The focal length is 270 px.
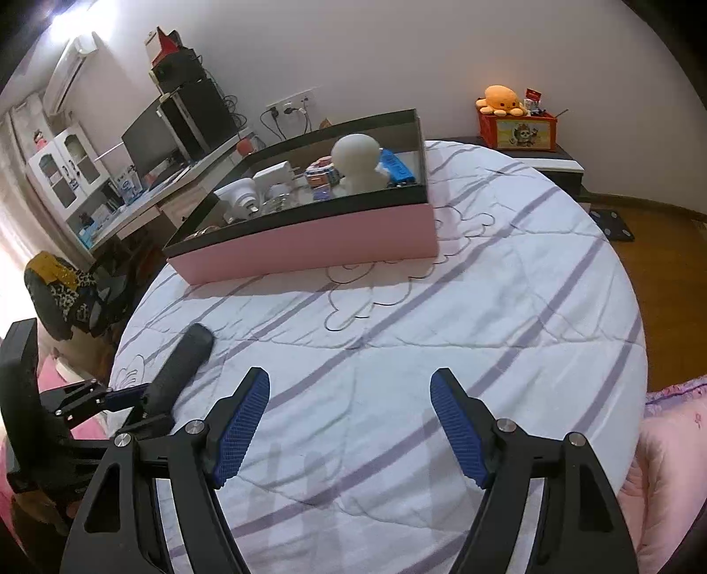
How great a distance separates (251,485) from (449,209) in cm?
25.7

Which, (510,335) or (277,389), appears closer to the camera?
(510,335)

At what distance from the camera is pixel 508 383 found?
11.8 cm

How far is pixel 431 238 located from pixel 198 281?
25.3 cm

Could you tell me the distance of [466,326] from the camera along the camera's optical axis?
0.486 feet

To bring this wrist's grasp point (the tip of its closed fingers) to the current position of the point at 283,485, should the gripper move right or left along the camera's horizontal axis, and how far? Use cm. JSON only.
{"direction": "left", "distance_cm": 3.7}

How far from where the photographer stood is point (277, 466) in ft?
0.43

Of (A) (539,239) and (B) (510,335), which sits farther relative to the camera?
(A) (539,239)

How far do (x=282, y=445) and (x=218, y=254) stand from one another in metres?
0.18

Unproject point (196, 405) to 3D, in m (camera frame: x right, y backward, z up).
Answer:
(-0.116, -0.174, -0.078)

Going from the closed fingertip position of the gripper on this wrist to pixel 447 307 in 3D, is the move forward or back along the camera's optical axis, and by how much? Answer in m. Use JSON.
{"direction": "forward", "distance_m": 0.032}

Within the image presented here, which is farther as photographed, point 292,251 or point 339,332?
point 292,251

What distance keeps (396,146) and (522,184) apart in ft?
0.60

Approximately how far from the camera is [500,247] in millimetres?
175

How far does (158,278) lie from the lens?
33.7 centimetres

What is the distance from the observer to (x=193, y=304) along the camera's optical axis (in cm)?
25.9

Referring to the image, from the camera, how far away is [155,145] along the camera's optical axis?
108.1cm

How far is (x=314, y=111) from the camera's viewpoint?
1071 mm

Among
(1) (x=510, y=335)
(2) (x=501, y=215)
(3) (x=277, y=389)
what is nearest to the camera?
(1) (x=510, y=335)

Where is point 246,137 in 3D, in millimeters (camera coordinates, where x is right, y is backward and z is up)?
(-516, -1125, 835)

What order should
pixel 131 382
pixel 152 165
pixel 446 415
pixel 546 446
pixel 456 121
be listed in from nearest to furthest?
pixel 546 446 → pixel 446 415 → pixel 131 382 → pixel 456 121 → pixel 152 165

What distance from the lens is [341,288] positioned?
0.20 m

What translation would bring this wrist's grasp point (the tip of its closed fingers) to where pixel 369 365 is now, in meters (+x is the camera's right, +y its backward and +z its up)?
(0.011, -0.026, 0.000)

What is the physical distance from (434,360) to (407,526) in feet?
0.29

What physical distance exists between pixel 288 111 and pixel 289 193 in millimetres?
1111

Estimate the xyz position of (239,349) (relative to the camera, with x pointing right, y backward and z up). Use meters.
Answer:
(-0.085, -0.198, -0.036)

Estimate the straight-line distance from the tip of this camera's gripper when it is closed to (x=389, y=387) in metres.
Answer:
0.03
